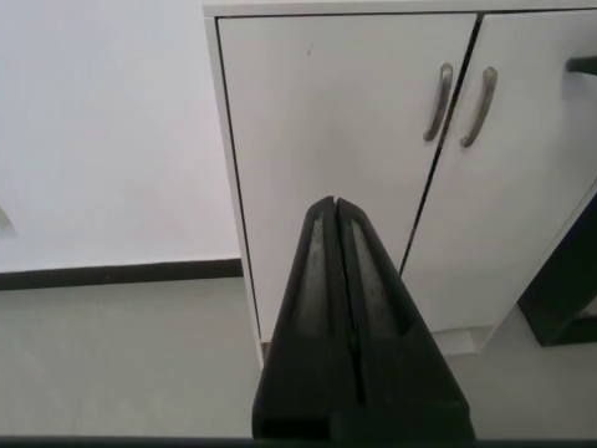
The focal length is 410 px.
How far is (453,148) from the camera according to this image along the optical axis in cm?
50.9

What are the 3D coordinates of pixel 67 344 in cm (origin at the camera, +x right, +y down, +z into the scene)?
(-55.6, 28.9, 97.6)

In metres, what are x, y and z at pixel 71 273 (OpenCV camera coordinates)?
(-0.580, 0.125, 1.038)

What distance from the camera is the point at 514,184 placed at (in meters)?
0.56

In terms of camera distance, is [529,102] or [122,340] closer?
[529,102]

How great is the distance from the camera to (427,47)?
407 mm

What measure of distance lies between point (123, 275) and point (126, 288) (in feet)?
0.12

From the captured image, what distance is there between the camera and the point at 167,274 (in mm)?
1073

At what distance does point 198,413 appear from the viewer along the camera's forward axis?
2.864 ft

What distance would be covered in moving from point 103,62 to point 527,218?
2.378 ft

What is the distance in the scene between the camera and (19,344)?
974mm

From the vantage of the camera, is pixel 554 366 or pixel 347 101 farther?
pixel 554 366

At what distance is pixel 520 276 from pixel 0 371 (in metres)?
1.13

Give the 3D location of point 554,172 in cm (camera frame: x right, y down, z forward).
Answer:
(34.9, -7.1, 55.4)

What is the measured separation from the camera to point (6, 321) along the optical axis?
39.81 inches

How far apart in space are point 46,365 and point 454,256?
3.041ft

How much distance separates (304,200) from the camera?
54.2 cm

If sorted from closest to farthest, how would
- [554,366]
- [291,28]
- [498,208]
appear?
[291,28], [498,208], [554,366]

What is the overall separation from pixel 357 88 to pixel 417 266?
36.5 cm

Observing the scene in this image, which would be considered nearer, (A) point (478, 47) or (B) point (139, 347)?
(A) point (478, 47)

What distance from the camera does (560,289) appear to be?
89.6 cm

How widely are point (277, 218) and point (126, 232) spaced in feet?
1.81

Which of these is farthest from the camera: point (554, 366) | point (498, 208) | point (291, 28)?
point (554, 366)
